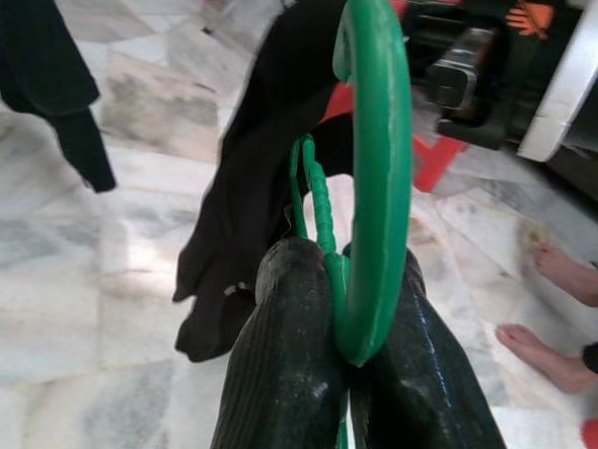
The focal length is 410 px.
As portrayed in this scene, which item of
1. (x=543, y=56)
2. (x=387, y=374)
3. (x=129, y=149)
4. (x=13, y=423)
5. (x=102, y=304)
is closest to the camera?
(x=387, y=374)

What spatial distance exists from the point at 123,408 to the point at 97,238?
0.37 metres

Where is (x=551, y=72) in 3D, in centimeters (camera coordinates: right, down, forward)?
(8.0, -4.8, 12.8)

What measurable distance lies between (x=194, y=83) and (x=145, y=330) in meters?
0.75

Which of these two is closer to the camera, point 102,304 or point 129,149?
point 102,304

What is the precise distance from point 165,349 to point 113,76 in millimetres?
794

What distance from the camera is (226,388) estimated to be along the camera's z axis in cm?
6.1

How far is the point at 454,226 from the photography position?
1257 millimetres

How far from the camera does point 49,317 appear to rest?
801 millimetres

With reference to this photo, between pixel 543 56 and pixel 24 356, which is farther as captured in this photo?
pixel 24 356

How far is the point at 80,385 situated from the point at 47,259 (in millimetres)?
276

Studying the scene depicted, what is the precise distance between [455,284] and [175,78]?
1.01 meters

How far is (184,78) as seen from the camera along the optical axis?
1.23 metres

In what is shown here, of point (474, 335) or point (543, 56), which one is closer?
point (543, 56)

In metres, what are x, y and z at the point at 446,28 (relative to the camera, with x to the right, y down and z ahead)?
(0.051, -0.067, 0.139)

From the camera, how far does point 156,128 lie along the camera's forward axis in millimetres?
1104

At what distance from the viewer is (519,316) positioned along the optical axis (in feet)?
3.79

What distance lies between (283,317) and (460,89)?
0.317ft

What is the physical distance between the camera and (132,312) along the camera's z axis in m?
0.85

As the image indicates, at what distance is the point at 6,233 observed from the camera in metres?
0.87

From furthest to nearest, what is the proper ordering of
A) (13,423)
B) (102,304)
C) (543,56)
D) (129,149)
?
1. (129,149)
2. (102,304)
3. (13,423)
4. (543,56)

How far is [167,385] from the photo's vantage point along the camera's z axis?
799mm

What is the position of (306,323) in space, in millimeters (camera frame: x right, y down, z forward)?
(1, 15, 62)
